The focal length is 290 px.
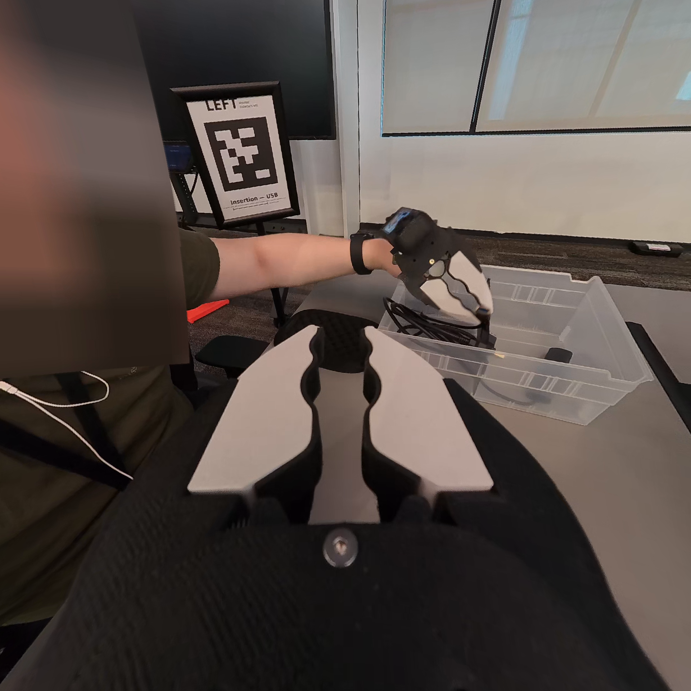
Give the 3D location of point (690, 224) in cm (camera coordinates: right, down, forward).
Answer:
(253.9, -89.1, 213.2)

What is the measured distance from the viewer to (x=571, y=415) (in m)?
0.352

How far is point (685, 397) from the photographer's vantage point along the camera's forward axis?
380mm

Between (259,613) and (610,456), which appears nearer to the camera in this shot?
(259,613)

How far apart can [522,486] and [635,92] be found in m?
3.079

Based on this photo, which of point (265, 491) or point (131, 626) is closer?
point (131, 626)

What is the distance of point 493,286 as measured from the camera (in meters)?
0.479

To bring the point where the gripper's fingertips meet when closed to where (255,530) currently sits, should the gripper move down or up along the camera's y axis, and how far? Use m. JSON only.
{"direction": "down", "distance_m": 0.040}

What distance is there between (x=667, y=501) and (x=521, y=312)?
0.289 meters

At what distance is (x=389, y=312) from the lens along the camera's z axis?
39.4 cm

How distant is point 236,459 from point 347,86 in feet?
9.160

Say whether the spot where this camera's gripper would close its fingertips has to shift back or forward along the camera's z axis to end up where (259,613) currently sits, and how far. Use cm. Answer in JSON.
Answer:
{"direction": "back", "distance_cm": 10.2}

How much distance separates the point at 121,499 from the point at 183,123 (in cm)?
88.7

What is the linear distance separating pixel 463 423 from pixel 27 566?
0.479m

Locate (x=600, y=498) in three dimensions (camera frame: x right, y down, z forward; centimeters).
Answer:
(26.1, 15.6, 29.7)

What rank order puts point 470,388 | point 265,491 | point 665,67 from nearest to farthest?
point 265,491, point 470,388, point 665,67

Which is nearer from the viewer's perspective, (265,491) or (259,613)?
(259,613)

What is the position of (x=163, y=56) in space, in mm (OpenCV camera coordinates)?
(-765, -1219, 1222)

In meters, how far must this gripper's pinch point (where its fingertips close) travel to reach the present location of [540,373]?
0.282

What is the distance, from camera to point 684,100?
72.40 inches

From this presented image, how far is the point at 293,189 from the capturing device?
856 millimetres

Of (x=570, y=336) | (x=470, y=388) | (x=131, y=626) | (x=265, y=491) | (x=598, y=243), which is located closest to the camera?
(x=131, y=626)

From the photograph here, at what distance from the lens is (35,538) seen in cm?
30.4

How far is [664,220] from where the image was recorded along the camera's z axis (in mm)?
2164

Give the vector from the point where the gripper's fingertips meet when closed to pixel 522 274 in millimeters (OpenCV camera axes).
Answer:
(278, -104, 307)

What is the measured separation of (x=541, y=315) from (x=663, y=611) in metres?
0.364

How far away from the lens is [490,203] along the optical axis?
243.9 cm
